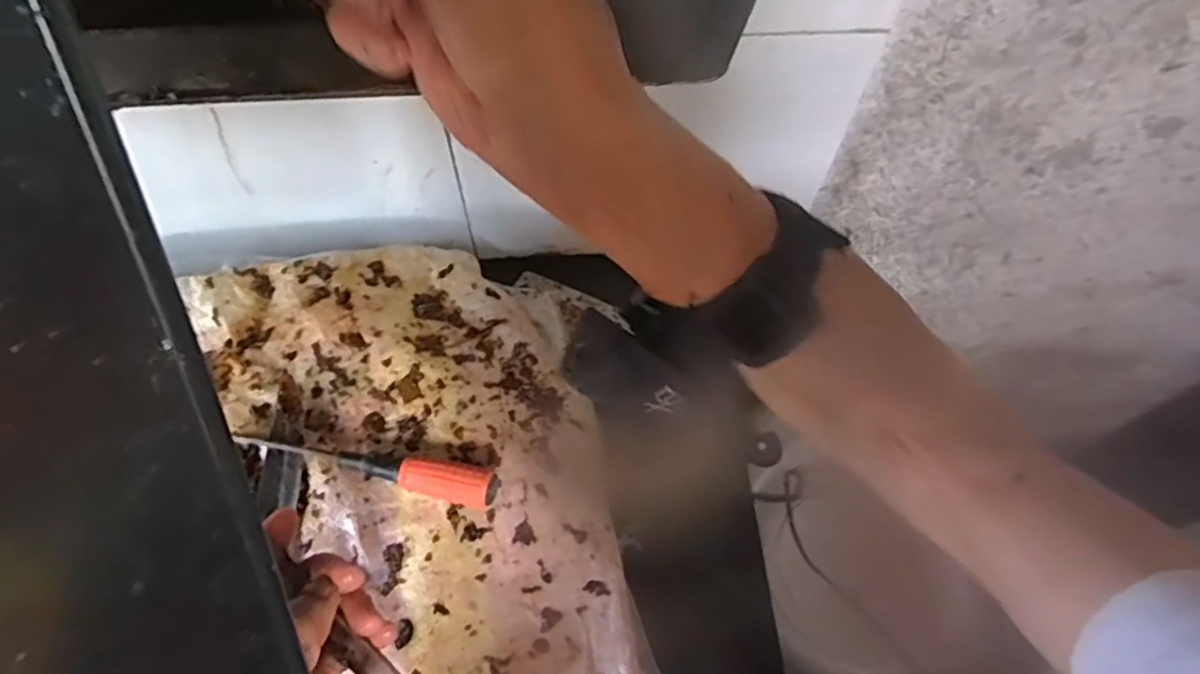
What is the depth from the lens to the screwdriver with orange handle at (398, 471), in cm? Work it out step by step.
Edge pixels: (235, 435), (491, 498)
Real span across the line of sight: about 16.3 cm
Span in the image = sqrt((491 - 235)^2 + (498 - 435)^2) = 264 px
Focal length: about 660 px
Distance = focal length * real span / span in the image = 660 * 16.3 / 264 = 40.8 cm
